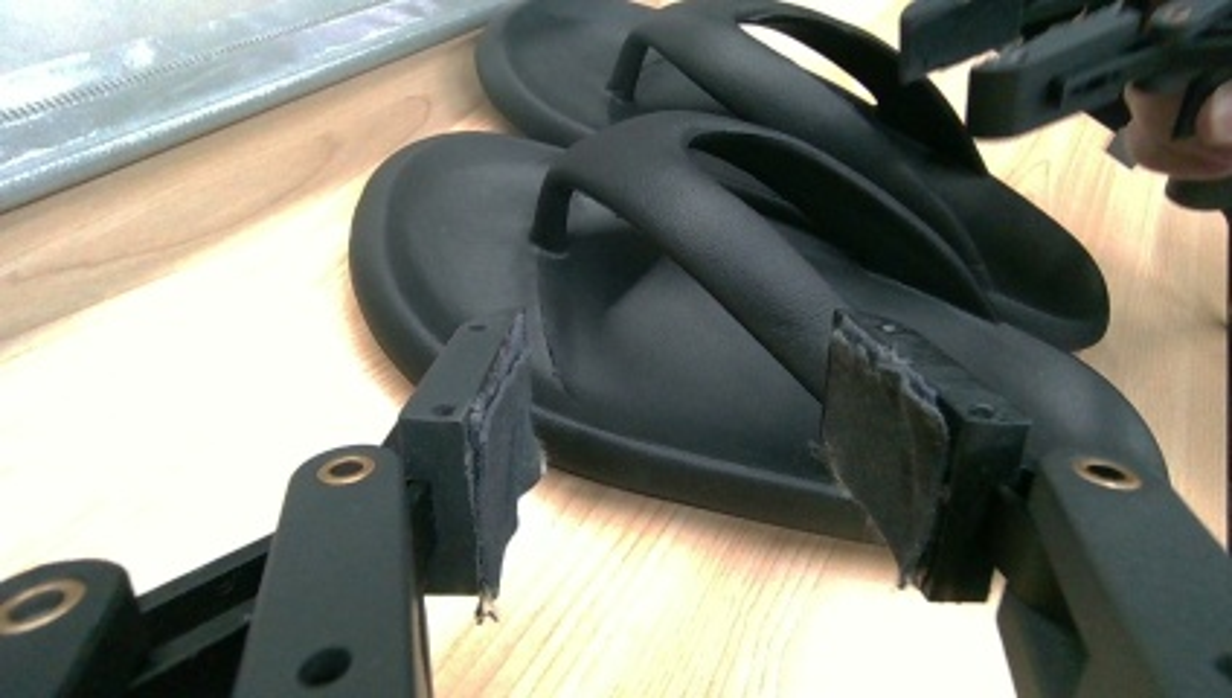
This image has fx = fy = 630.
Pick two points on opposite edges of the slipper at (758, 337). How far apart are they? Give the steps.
Physical size ≈ 11.7 cm
Edges: (718, 510), (804, 145)
Size in pixels = √((804 − 718)² + (510 − 145)²) = 375 px
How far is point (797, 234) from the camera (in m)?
0.224
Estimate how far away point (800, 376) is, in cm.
16.3
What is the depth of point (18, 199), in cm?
16.9
